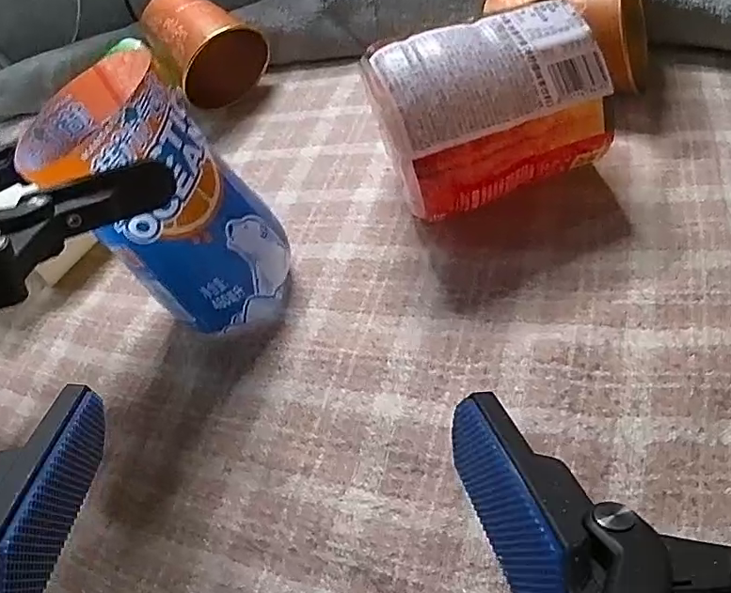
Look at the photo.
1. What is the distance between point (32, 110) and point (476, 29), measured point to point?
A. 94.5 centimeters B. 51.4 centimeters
B
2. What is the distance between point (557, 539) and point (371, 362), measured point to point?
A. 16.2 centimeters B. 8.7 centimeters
A
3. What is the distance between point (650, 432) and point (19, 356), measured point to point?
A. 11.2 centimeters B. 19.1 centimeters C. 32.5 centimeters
C
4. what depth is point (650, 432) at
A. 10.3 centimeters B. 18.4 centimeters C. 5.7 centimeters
B
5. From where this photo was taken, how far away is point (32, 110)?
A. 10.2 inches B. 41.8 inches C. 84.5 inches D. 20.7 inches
D
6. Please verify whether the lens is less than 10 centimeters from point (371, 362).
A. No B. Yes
A
